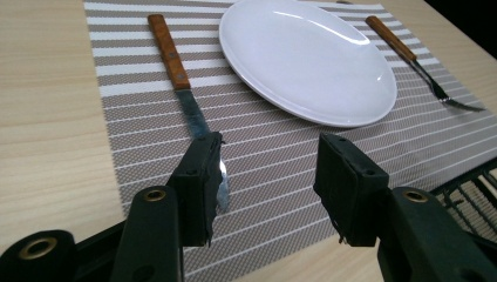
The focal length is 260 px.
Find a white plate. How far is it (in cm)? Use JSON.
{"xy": [305, 60], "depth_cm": 28.2}
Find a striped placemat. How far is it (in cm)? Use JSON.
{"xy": [129, 79], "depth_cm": 20.9}
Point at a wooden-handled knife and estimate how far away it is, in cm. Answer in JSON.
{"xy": [177, 65], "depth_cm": 22.0}
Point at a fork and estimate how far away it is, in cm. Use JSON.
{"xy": [412, 55], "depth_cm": 34.4}
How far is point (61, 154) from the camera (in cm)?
16.2
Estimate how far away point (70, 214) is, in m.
0.145
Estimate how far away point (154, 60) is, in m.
0.228
